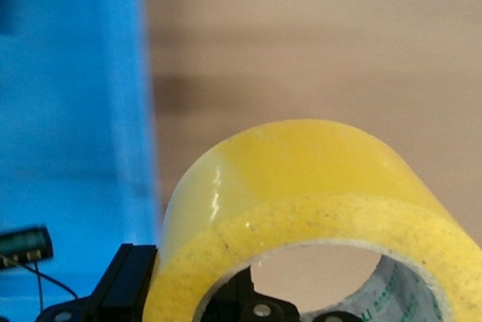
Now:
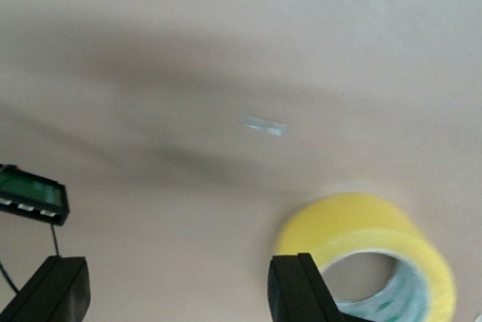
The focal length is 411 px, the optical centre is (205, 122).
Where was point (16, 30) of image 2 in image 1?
[304, 36]
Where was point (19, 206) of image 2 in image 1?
moved
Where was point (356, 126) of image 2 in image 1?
out of view
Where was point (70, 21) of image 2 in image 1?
[366, 15]
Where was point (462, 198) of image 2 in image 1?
out of view
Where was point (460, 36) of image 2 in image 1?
out of view
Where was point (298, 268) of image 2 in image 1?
on the gripper
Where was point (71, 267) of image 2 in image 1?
on the gripper
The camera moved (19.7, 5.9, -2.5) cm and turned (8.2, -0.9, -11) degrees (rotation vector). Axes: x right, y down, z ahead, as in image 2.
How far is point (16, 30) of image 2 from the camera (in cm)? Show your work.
In image 1: (304, 36)
Lens distortion: small
Corrected for the turn = (304, 36) rotated by (-8.2, 0.9, 11) degrees = (318, 116)
Shift in x = 318 - 16 = 302 px
Pixels from centre = 318 - 205 = 113 px
Depth = (focal length · move right - pixels from centre · move ahead) / shift = (411 · 19.7 - 113 · (-2.5)) / 302 = (8096.7 - (-282.5)) / 302 = 8379.2 / 302 = 27.7 cm
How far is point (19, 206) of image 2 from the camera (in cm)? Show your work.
In image 1: it moved, so can't triangulate
Estimated depth ≈ 23.6 cm
